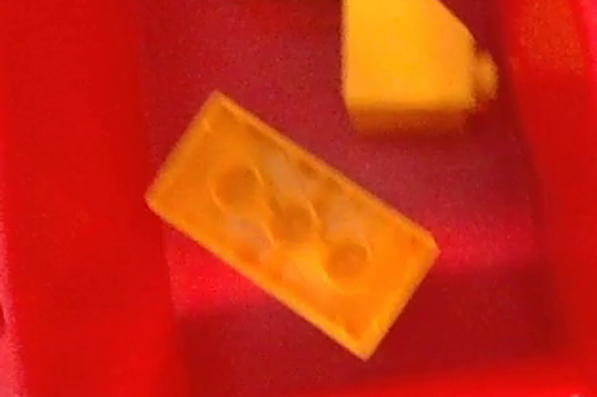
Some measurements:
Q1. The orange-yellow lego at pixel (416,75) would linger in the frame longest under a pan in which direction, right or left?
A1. Right

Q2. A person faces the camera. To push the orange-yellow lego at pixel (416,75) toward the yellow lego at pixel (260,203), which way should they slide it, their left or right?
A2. Right

